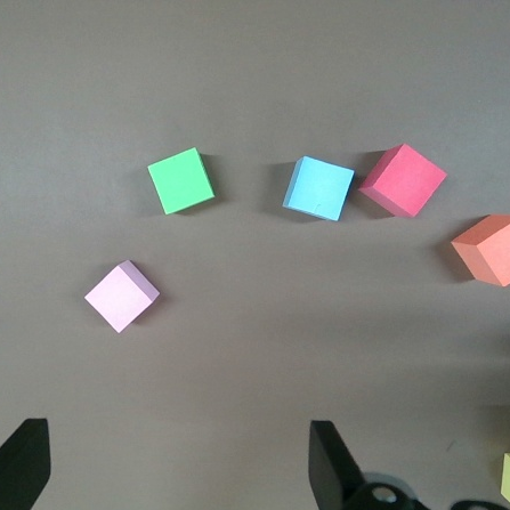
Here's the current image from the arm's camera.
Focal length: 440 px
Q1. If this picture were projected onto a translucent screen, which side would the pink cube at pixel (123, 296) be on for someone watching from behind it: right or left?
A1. Right.

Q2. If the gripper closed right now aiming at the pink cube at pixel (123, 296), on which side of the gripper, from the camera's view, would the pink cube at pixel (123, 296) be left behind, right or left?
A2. Left.

